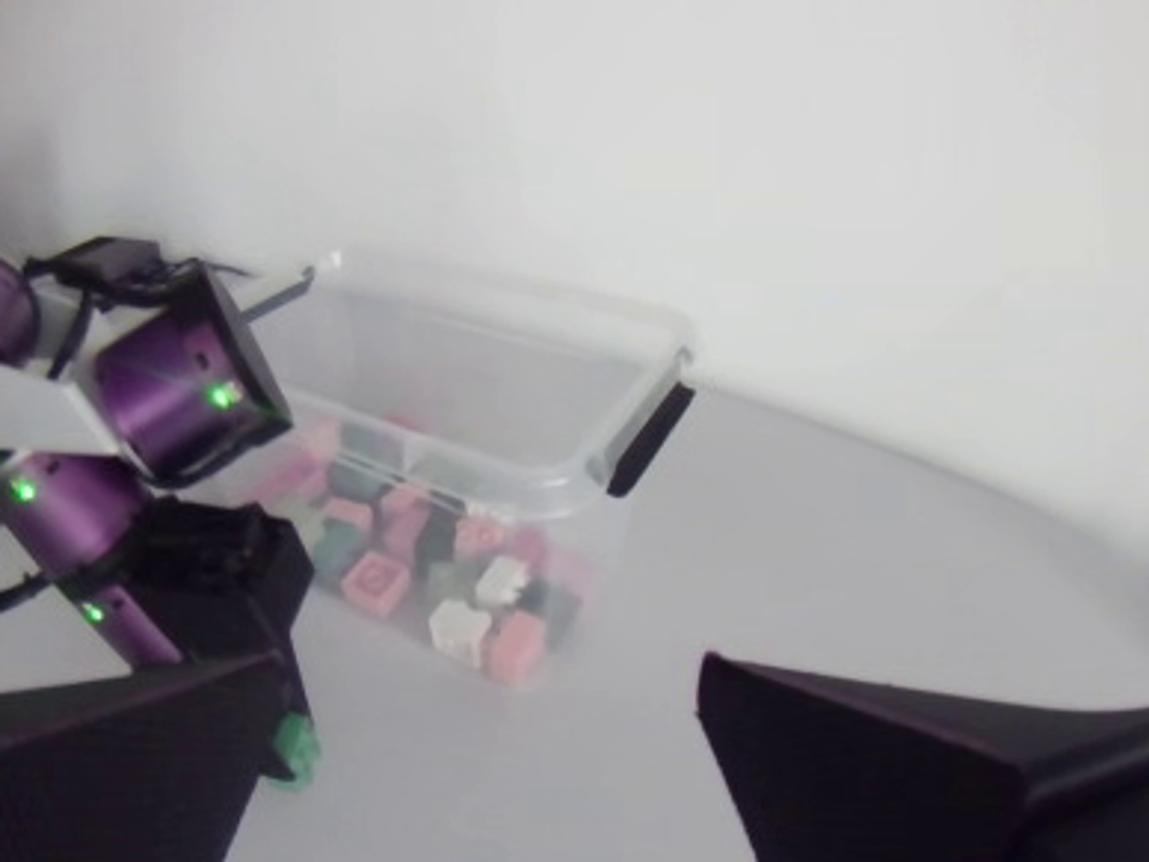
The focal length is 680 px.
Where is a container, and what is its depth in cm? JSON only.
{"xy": [484, 389], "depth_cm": 45.8}
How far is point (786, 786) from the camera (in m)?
0.073
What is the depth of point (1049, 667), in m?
0.364
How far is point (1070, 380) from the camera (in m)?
0.439
